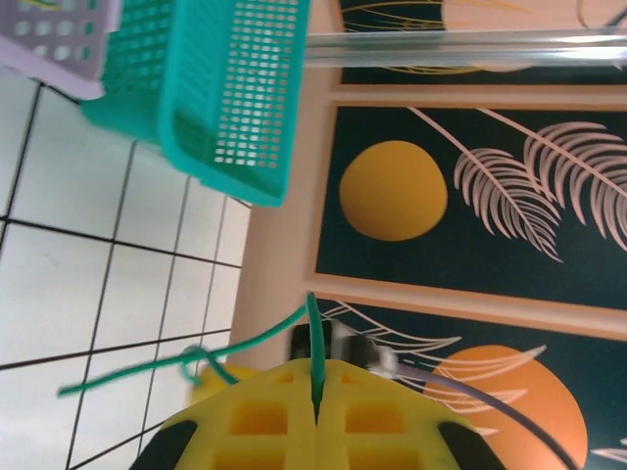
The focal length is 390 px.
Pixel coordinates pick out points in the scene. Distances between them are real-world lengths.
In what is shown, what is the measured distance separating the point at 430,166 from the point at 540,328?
30.3 centimetres

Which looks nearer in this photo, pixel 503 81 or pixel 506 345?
pixel 506 345

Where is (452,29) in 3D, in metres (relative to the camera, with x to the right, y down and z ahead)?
(0.234, -0.346, 0.641)

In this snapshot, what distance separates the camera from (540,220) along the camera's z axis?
0.601 metres

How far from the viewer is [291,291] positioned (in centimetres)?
67.4

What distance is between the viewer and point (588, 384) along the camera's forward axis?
55.0 centimetres

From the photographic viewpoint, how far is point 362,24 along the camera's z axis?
2.166 feet

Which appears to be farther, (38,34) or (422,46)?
(422,46)

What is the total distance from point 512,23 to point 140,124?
24.13 inches

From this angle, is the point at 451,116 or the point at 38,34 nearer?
the point at 38,34

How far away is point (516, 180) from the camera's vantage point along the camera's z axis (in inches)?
24.37

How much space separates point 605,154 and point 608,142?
0.019 m

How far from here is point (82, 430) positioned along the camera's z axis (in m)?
0.341

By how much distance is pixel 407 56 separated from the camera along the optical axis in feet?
2.231

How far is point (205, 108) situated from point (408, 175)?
1.166 ft

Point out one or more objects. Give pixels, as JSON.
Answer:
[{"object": "green cable", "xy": [313, 343]}]

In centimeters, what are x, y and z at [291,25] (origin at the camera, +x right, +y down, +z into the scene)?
(-2.6, -26.9, 49.0)

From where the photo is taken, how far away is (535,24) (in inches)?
23.81
